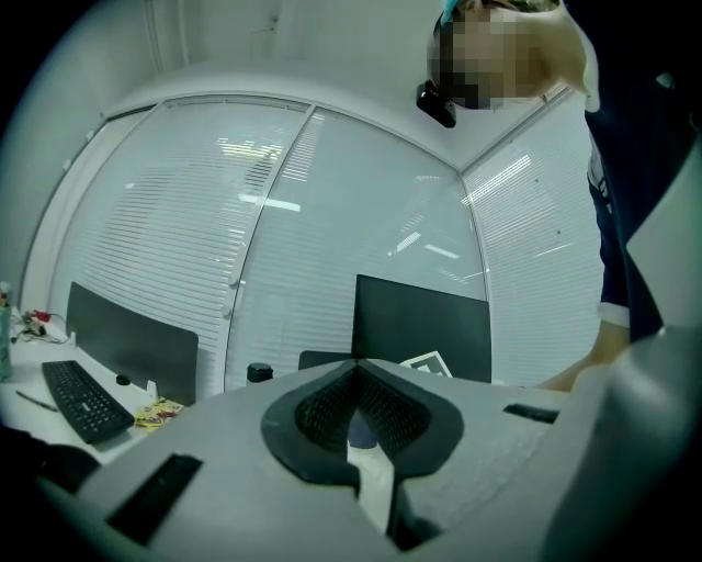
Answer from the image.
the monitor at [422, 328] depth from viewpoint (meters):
0.44
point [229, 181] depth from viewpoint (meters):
0.53
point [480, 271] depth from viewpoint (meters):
0.92
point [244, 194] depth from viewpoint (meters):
0.54
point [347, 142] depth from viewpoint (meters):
0.79
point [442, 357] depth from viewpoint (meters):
0.44
